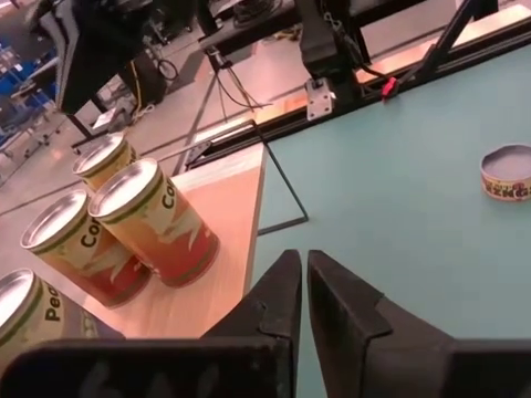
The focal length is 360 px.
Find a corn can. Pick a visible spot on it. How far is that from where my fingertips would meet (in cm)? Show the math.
Where the fingertips would meet: pixel (304, 265), depth ≈ 11.0 cm
Corn can: pixel (66, 238), depth ≈ 29.4 cm
Forward = object depth − fingertip depth = 29.4 − 11.0 = 18.4 cm
Right of the fingertips ≈ -17.9 cm
Down from the fingertips ≈ 1.1 cm
Total distance = √(forward² + right² + down²) = √(18.4² + (-17.9)² + 1.1²) = 25.7 cm
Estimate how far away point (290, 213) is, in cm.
55.8
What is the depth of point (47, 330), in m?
0.25
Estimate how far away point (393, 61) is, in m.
0.74
